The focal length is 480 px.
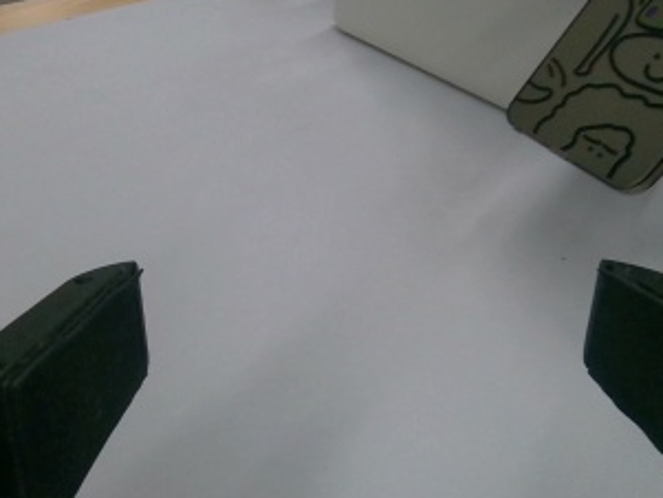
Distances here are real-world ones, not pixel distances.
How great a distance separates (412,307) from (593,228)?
0.140 meters

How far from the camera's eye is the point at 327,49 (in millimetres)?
397

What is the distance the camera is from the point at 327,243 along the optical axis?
248mm

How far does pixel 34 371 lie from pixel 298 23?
1.393 ft

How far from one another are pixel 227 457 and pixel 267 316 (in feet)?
0.206

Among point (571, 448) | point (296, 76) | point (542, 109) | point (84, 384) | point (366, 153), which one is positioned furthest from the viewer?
point (296, 76)

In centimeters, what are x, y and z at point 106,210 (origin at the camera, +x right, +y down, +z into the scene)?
(-11.5, -2.0, 24.0)

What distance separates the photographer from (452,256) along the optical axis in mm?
256

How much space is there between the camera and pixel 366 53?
40.3 centimetres

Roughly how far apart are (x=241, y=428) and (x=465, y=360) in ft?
0.333

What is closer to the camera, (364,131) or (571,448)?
(571,448)

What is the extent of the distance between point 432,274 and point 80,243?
6.81 inches

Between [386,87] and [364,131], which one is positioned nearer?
[364,131]

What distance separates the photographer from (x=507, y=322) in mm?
231

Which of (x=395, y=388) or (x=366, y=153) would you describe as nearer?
(x=395, y=388)

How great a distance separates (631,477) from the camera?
7.42 inches

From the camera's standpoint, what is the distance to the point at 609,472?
188 mm

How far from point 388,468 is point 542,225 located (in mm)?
178

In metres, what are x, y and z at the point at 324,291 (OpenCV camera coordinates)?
(-0.003, 0.020, 0.227)

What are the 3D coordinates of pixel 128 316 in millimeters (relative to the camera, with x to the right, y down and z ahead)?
(-36, 12, 82)

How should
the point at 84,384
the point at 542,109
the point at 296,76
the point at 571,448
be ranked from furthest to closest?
1. the point at 296,76
2. the point at 542,109
3. the point at 571,448
4. the point at 84,384

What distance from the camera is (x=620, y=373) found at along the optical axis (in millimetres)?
79

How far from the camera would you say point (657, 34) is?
0.202 m
